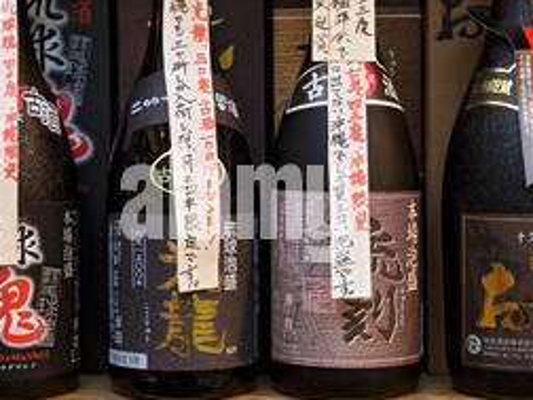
Would you mind estimating how wide the dark glass bottle @ x=301, y=259 is, in metres? A rough figure will do.
Answer:
0.08 meters.
What depth would a depth sensor at the camera report for the paper neck tag @ x=193, y=128, in metres? A rough figure will do.
Answer:
0.78 meters.
distance the dark glass bottle @ x=301, y=259 and the paper neck tag @ x=193, y=128
(Unit: metres) A rough figure will do.
Answer:
0.09 meters.
How far does the camera sit from the dark glass bottle @ x=301, y=259, in metres? A rough figure will do.
Answer:
0.77 meters.
